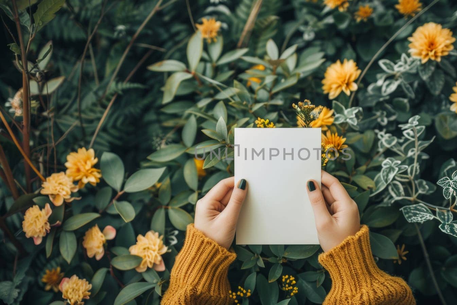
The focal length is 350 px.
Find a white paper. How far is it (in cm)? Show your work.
Position in the image: (277, 184)
Edge pixels: (276, 243), (278, 128)
Size in pixels = √((278 - 276)² + (243 - 128)²) = 115 px
Physical size ≈ 16.3 cm
Depth = focal length × physical size / size in pixels = 350 × 16.3 / 115 = 49.6 cm
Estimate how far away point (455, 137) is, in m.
0.588
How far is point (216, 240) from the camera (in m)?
0.494
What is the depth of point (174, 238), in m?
0.561
